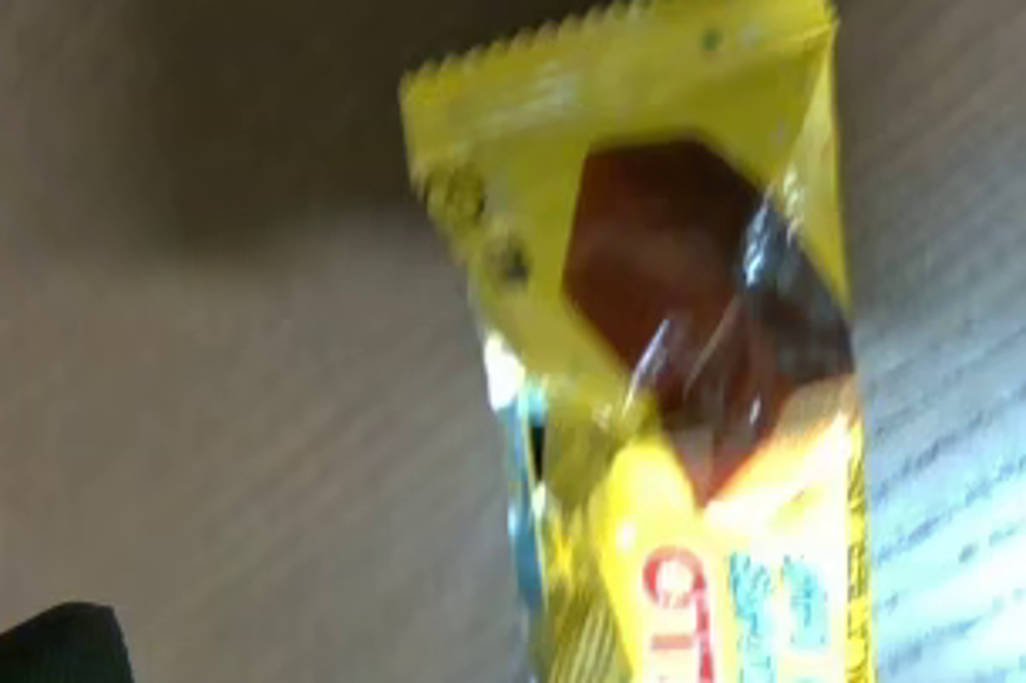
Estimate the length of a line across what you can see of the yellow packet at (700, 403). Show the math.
Physical size ≈ 4.2 cm
Edges: (508, 432), (854, 381)
Size in the image = √((854 − 508)² + (432 − 381)²) = 350 px
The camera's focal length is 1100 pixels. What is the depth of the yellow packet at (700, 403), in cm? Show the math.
Distance = focal length × physical size ÷ size in the image = 1100 × 4.2 ÷ 350 = 13.2 cm
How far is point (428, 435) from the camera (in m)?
0.16
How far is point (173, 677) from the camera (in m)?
0.17
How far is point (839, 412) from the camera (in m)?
0.13
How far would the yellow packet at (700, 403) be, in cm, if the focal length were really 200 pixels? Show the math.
Distance = focal length × physical size ÷ size in the image = 200 × 4.2 ÷ 350 = 2.4 cm
